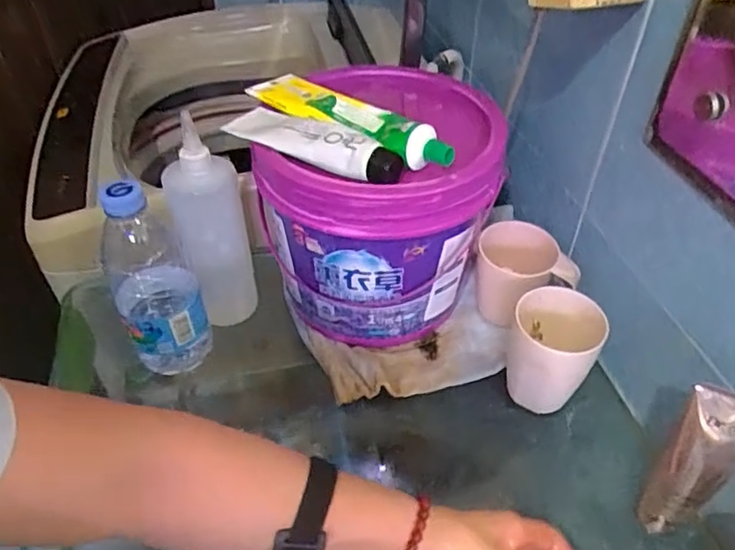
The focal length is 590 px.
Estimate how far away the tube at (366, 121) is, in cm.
51.1
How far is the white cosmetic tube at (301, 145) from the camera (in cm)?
48.8
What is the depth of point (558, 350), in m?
0.494
